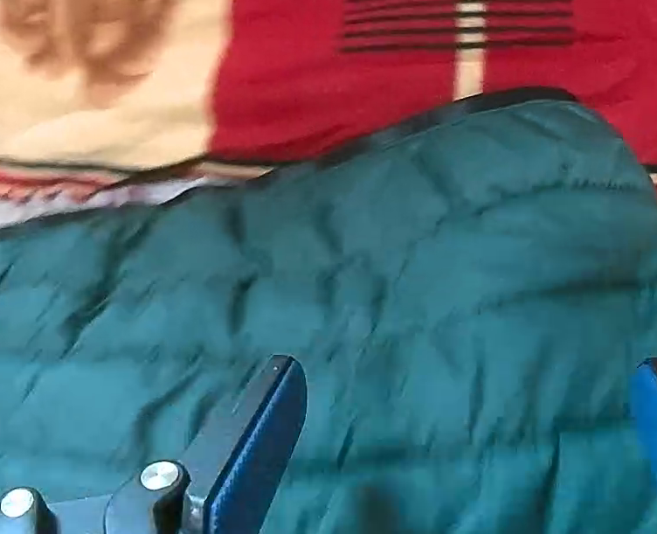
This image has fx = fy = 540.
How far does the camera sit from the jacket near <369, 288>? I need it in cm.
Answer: 17.3 cm
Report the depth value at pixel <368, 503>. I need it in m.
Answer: 0.131 m
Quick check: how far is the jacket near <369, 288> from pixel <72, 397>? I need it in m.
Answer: 0.116 m
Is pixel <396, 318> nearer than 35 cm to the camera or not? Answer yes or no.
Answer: Yes
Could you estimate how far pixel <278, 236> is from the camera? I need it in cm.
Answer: 20.4 cm
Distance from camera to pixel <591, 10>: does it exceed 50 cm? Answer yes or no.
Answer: No
